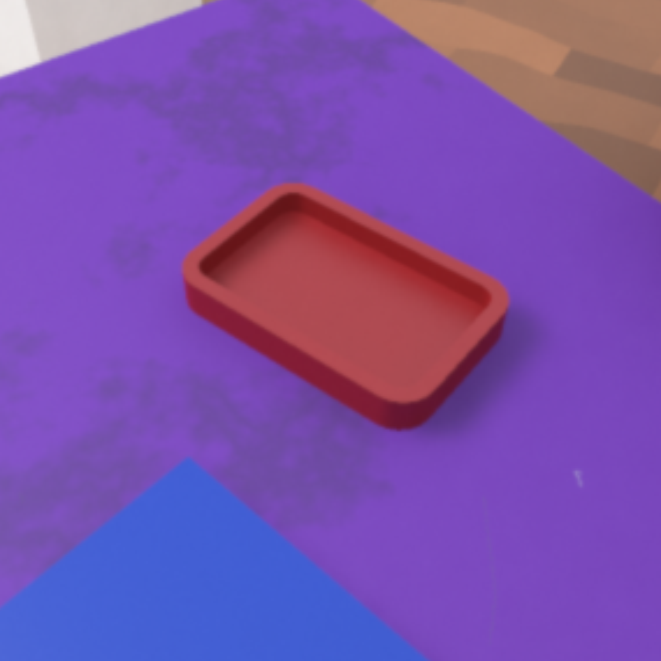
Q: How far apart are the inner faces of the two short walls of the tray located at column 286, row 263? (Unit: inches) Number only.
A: 3.2
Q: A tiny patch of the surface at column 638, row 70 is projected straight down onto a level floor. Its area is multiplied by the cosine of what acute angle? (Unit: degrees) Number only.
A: 0
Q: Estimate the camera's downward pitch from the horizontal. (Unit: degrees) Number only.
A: 48
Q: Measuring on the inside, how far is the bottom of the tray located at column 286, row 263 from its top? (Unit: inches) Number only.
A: 0.3
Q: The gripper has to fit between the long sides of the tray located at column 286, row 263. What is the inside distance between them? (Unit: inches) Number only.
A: 1.9
